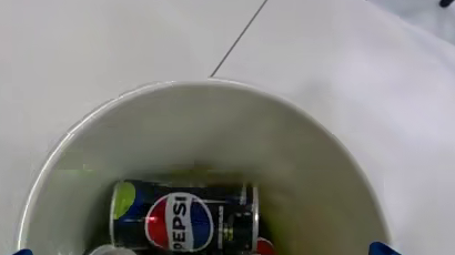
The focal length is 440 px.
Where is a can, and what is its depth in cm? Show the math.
Pixel: (135, 214)
Edges: (110, 213), (257, 221)
Apparent size = sqrt((257 - 110)^2 + (221 - 213)^2) = 147 px
True size: about 10.2 cm
Distance = focal length * true size / apparent size = 440 * 10.2 / 147 = 30.5 cm
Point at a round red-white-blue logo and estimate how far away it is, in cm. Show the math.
Pixel: (180, 221)
Edges: (145, 221), (212, 221)
Apparent size = 212 - 145 = 67 px
True size: about 4.5 cm
Distance = focal length * true size / apparent size = 440 * 4.5 / 67 = 29.6 cm
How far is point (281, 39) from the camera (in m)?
0.601
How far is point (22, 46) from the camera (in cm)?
54.3
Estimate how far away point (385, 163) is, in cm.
53.2
